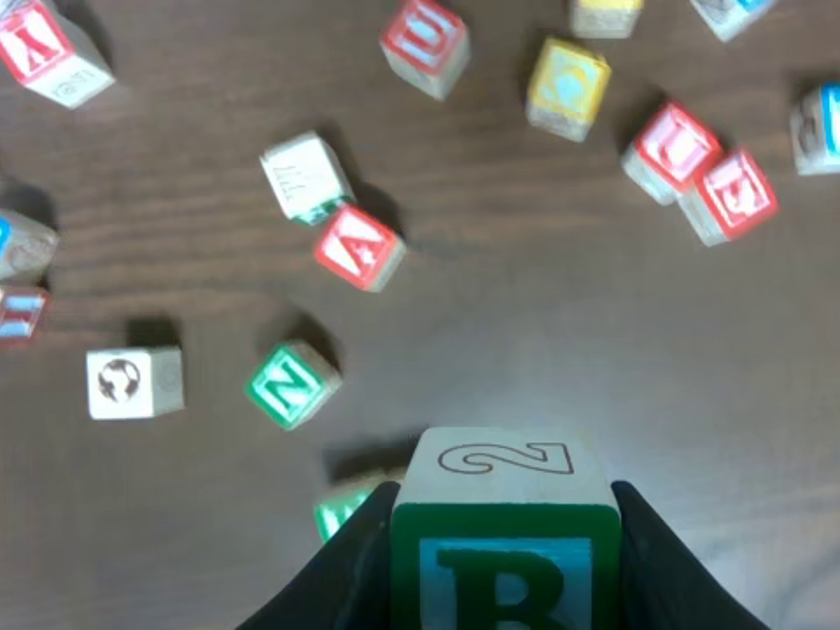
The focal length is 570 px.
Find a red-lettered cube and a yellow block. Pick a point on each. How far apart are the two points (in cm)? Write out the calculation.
Red-lettered cube: pixel (359, 251), depth: about 26.5 cm
Yellow block: pixel (573, 70), depth: about 26.3 cm
Gap in the image plane: about 13.0 cm
Depth gap = 26.5 - 26.3 = 0.2 cm
Total distance = sqrt(gap in the image plane^2 + depth gap^2) = sqrt(13.0^2 + 0.2^2) = 13.0 cm
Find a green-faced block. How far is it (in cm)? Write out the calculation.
Position in the image: (508, 522)
Edge pixels: (391, 529), (620, 529)
Span in the image = 620 - 391 = 229 px
Physical span: about 3.0 cm
Distance from the camera = focal length * physical span / span in the image = 570 * 3.0 / 229 = 7.5 cm
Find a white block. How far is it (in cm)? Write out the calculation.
Position in the image: (133, 375)
Edge pixels: (135, 349), (135, 417)
Span in the image = 417 - 349 = 68 px
Physical span: about 3.2 cm
Distance from the camera = focal length * physical span / span in the image = 570 * 3.2 / 68 = 26.8 cm
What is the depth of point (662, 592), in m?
0.063
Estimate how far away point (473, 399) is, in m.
0.296
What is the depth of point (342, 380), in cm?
29.5
